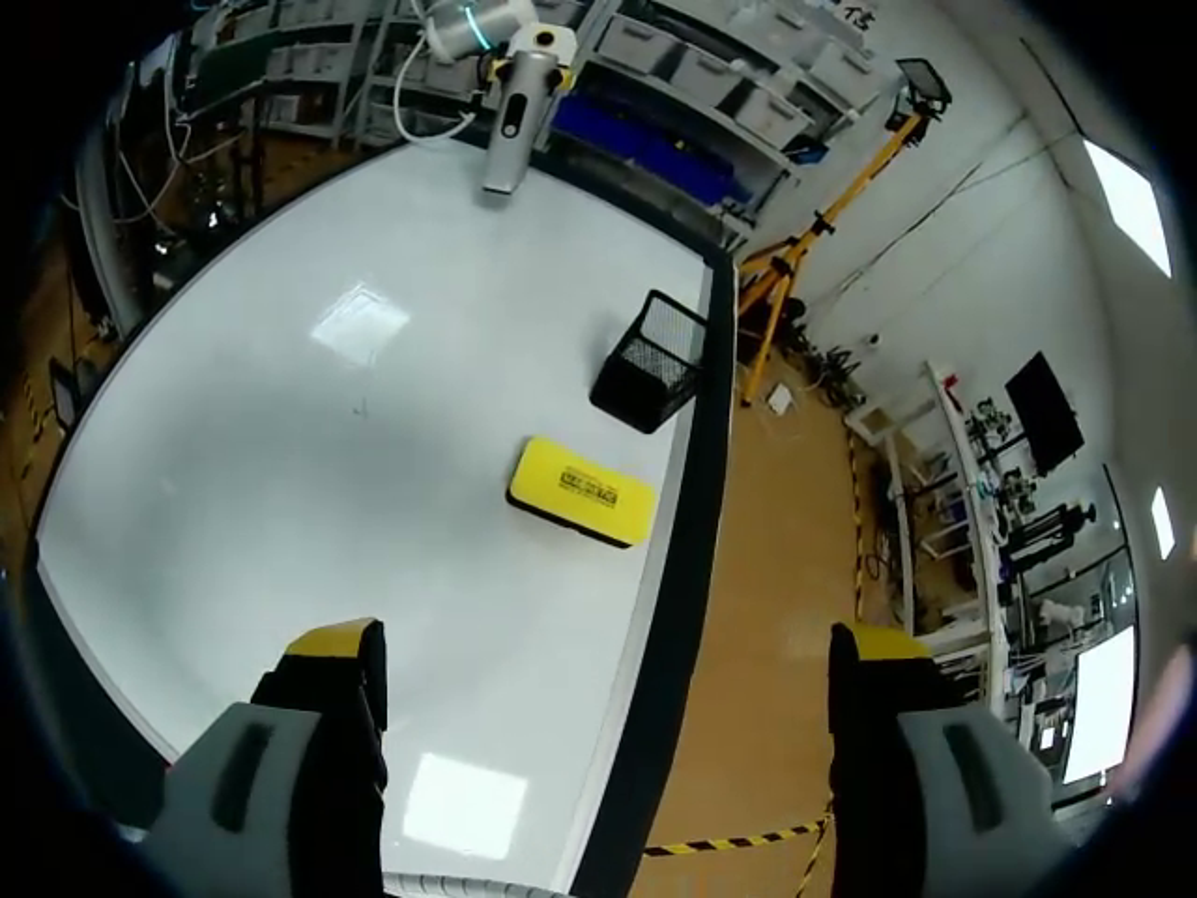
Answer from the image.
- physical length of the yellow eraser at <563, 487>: 0.110 metres.
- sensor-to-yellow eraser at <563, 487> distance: 0.288 metres.
